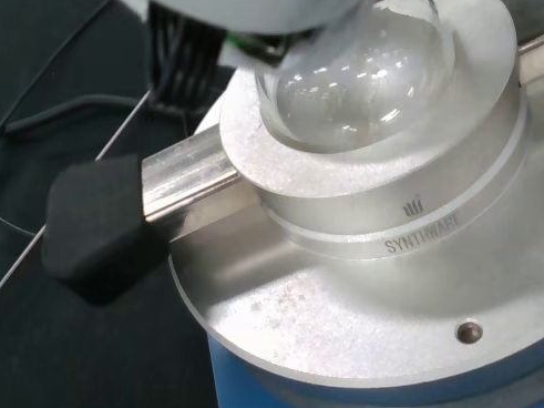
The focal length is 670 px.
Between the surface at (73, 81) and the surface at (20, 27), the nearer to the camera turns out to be the surface at (73, 81).
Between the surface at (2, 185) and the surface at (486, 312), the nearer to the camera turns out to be the surface at (486, 312).
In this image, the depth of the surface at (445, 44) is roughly 16 centimeters.
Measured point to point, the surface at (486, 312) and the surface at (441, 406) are 3 centimeters apart.
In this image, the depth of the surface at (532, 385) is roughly 16 centimeters.
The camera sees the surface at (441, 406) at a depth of 16 centimeters.
